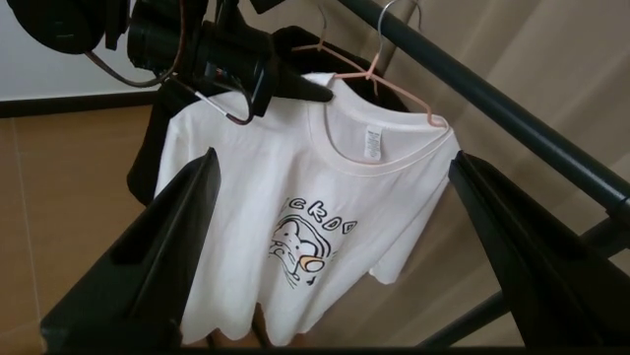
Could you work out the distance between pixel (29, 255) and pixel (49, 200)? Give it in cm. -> Around 23.7 centimetres.
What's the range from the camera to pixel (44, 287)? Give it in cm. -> Estimated at 101.7 centimetres.
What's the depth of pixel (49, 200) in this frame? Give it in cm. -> Pixel (49, 200) sits about 120.8 centimetres away.
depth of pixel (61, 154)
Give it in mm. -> The camera is 1355 millimetres from pixel (61, 154).
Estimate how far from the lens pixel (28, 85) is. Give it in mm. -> That's 1340 millimetres.
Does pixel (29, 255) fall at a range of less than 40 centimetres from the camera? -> No
